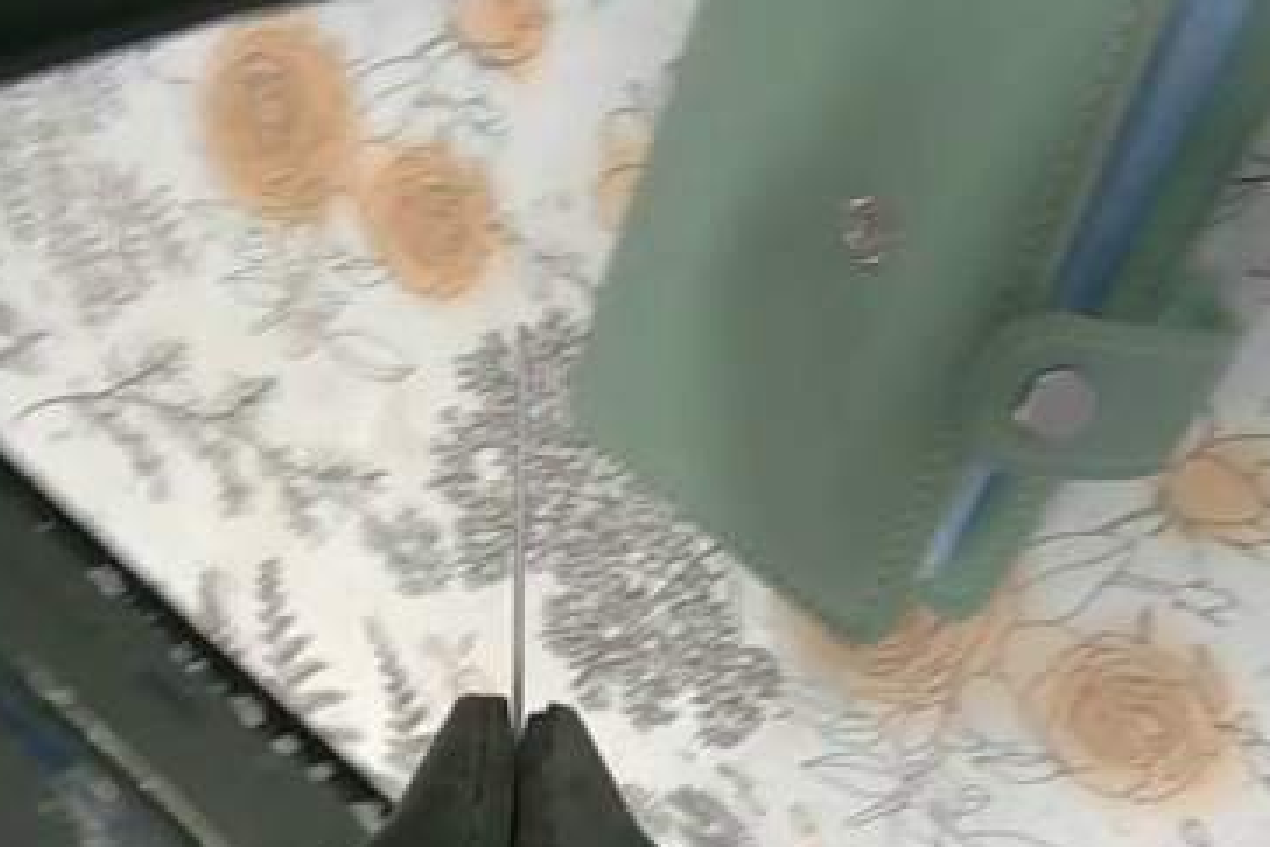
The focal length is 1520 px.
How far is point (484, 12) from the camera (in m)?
0.26
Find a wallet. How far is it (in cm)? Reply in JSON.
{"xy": [879, 358], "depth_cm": 20.0}
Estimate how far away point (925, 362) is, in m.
0.19
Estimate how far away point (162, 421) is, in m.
0.33
